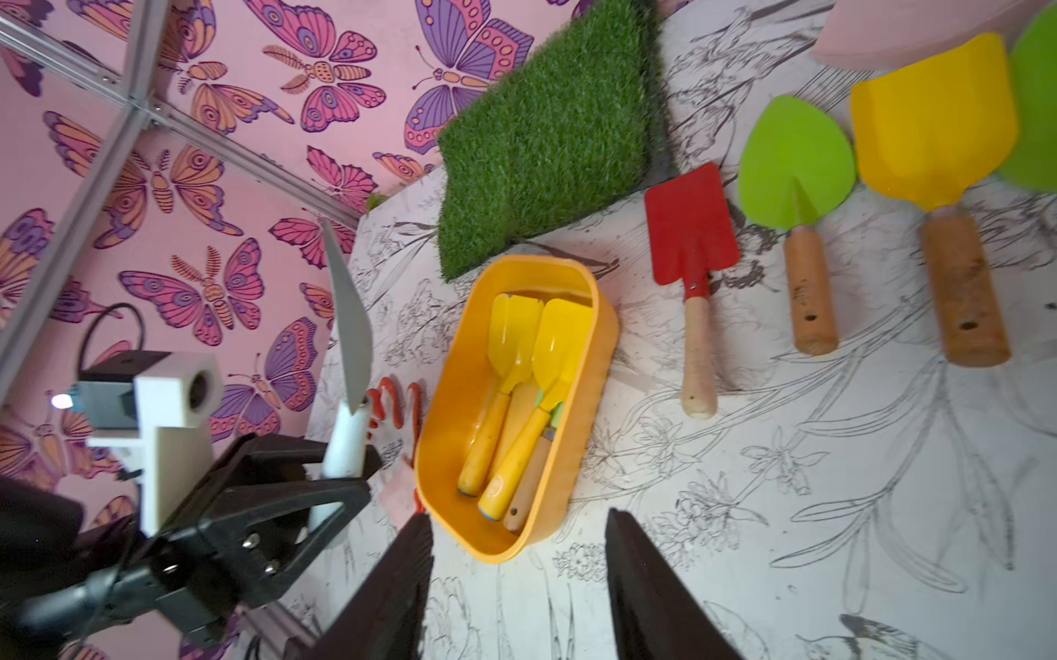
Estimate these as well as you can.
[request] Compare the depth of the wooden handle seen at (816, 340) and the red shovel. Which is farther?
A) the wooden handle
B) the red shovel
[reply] B
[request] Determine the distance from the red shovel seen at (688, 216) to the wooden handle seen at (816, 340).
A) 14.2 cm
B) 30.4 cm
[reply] A
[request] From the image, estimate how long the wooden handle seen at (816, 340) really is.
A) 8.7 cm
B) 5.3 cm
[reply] A
